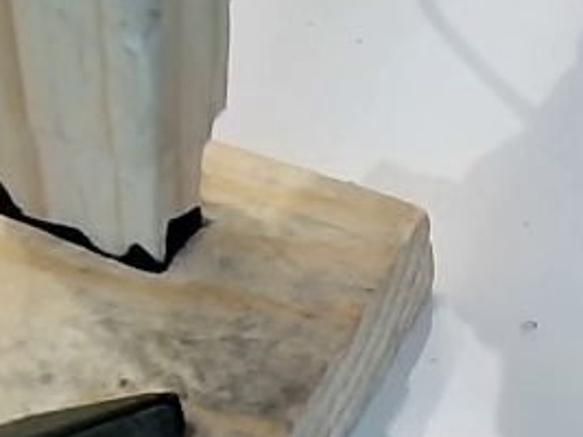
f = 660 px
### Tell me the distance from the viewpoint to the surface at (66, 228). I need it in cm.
12.7

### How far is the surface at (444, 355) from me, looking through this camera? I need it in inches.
5.1

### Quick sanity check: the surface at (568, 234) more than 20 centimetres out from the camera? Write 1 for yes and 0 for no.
0

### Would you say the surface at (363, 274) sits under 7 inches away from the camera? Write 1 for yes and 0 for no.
1

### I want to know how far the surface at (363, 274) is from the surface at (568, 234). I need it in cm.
6.4

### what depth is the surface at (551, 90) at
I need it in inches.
7.3

